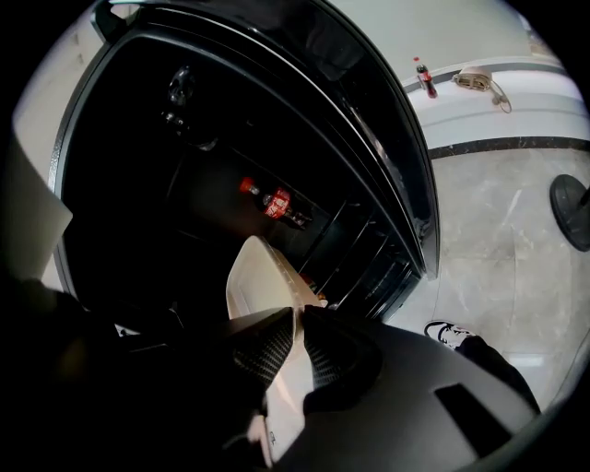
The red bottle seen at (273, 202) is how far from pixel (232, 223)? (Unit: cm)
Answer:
26.1 cm
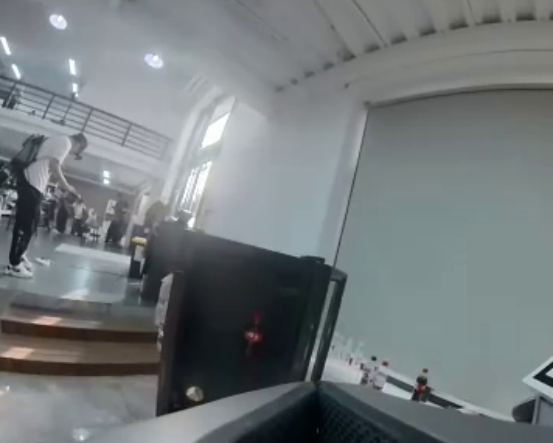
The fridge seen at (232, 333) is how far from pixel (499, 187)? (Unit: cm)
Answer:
186.3 cm
